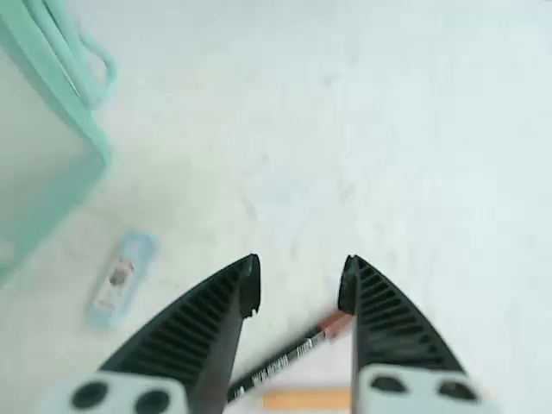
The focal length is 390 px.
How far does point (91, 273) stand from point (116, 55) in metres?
0.191

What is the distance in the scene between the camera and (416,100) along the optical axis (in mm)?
379

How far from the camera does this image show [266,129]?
13.39 inches

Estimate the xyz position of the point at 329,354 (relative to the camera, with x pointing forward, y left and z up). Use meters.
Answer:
(0.283, -0.033, -0.107)

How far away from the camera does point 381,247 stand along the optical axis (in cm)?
32.3

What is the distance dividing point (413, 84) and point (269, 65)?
0.143m

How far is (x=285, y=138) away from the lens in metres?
0.340

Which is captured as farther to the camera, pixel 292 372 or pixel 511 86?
pixel 511 86

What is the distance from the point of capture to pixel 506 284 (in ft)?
1.082

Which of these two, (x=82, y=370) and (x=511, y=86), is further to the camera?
(x=511, y=86)

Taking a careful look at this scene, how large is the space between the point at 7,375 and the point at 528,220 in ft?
1.412

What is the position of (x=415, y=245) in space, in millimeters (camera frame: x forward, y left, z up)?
(330, -111, -32)

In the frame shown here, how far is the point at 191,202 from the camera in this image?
12.20 inches

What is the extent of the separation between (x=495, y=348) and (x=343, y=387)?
13.0cm

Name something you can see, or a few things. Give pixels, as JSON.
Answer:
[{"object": "pouch", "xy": [44, 163]}, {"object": "orange pencil", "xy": [306, 400]}]

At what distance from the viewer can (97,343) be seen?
0.272 meters

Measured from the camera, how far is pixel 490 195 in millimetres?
359
